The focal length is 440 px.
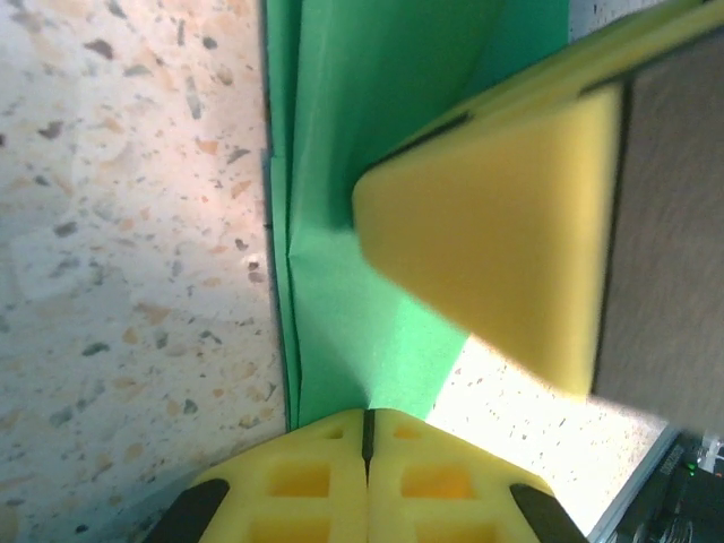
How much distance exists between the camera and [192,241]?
0.206 feet

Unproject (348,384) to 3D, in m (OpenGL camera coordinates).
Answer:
(-0.003, -0.023, -0.089)

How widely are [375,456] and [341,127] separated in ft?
0.18

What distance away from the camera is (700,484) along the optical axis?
0.33 metres

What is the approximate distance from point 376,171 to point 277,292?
0.085 ft

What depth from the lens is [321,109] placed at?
0.233 ft

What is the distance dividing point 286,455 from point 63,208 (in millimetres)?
48

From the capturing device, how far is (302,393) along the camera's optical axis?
0.265 ft

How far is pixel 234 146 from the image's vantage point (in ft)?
0.21

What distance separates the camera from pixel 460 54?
0.296ft

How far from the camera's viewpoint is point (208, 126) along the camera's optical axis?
0.201ft

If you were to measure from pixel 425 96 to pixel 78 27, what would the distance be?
0.192 feet

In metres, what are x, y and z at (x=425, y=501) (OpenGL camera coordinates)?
(0.009, -0.031, -0.058)

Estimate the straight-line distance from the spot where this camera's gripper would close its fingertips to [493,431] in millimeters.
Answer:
63

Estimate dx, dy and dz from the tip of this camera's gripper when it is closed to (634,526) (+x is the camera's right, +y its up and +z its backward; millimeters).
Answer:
(180, -136, -197)

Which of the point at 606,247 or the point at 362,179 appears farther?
the point at 362,179

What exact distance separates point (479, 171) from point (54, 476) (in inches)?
2.60

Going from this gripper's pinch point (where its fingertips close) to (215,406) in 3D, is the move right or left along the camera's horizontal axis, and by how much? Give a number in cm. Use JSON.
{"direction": "left", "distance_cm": 2.5}

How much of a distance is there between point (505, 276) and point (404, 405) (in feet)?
0.20

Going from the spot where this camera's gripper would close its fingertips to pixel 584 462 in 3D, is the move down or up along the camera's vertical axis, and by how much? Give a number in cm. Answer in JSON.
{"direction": "down", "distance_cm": 5.8}

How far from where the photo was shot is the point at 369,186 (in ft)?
0.22

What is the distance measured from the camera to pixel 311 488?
0.07 m

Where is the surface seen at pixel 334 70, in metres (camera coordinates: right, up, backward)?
(-0.004, 0.032, -0.071)

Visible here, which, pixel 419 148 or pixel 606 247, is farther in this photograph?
pixel 419 148
